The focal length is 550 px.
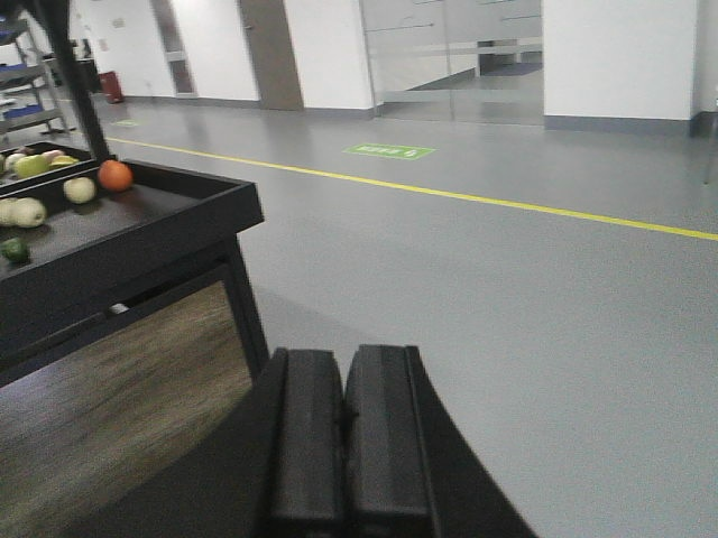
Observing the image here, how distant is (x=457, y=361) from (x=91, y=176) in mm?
1257

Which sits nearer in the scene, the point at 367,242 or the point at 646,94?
the point at 367,242

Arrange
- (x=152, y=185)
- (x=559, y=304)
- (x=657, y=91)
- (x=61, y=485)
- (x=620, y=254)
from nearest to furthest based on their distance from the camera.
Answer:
(x=61, y=485)
(x=152, y=185)
(x=559, y=304)
(x=620, y=254)
(x=657, y=91)

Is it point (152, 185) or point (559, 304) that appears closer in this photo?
point (152, 185)

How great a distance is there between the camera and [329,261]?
2.563 metres

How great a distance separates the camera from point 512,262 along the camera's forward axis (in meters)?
2.290

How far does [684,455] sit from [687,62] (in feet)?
9.439

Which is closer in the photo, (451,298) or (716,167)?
(451,298)

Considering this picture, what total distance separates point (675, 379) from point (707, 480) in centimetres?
35.6

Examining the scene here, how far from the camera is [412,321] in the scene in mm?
1984

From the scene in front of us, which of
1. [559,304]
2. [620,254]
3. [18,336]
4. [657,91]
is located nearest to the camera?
[18,336]

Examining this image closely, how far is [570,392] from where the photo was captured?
5.014 feet

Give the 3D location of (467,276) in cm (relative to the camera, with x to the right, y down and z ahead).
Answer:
(48.7, 12.9, 223.3)

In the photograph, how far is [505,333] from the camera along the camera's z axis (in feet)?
6.011

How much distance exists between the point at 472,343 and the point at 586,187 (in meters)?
1.543

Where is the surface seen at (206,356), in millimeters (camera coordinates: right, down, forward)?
(-343, 277, 1361)

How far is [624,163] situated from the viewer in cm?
320.4

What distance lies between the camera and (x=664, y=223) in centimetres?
240.1

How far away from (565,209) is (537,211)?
0.128m

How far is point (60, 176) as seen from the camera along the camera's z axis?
172.9 centimetres

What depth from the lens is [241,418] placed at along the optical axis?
94 mm

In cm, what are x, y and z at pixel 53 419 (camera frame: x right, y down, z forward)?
(-59.7, 35.8, 113.4)

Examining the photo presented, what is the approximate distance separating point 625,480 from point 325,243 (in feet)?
5.816
